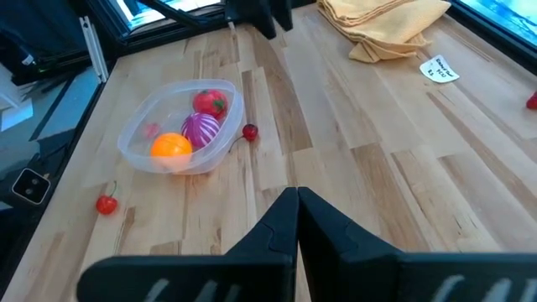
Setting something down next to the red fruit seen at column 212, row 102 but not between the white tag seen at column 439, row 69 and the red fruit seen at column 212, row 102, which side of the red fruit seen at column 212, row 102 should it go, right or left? Left.
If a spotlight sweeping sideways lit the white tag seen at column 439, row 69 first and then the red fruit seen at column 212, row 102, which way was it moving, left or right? Left.
